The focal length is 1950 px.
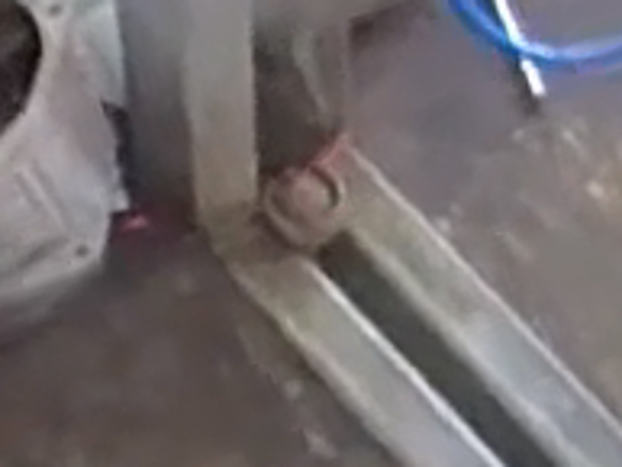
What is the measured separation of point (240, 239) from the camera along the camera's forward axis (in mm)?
916

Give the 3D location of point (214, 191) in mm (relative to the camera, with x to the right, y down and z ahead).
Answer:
(-44, -19, 894)

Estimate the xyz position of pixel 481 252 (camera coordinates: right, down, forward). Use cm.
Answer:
(8.3, 0.9, 94.3)

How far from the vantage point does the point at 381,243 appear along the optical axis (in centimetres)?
93.4

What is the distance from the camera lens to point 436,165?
970 millimetres

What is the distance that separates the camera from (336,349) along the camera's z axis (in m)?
0.894

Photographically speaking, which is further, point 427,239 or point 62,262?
point 427,239

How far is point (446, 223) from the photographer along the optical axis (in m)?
0.955

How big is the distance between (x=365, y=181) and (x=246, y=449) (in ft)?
0.524

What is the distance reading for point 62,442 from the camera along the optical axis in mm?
880

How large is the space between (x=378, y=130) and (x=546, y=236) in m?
0.104

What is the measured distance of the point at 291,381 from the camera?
88.0 centimetres

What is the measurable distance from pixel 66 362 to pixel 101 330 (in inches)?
0.89

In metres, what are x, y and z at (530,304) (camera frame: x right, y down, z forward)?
(0.104, 0.034, 0.924)

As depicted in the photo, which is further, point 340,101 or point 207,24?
point 340,101

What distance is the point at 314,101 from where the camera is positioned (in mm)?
923

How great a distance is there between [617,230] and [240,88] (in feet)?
0.661

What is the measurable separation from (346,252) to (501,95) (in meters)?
0.122

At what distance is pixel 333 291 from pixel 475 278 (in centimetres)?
7.0

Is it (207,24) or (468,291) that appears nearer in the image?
(207,24)

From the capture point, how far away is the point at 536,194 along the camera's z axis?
3.123 feet
